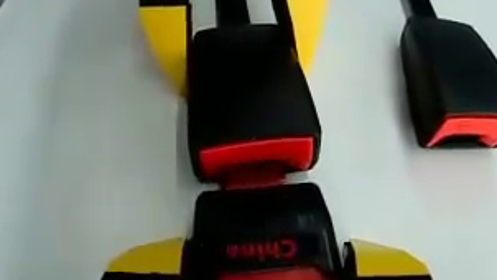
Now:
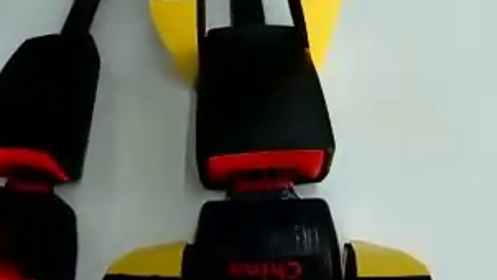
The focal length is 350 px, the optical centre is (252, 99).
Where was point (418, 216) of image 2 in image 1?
out of view
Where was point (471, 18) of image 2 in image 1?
out of view
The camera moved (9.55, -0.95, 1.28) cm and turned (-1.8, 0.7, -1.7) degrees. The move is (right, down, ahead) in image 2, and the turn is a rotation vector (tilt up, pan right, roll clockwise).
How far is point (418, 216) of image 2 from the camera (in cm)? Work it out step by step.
Same point in image 1: out of view, so can't triangulate
Depth ≈ 13.9 cm
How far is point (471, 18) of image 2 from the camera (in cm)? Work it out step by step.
Same point in image 1: out of view, so can't triangulate
Depth ≈ 21.2 cm
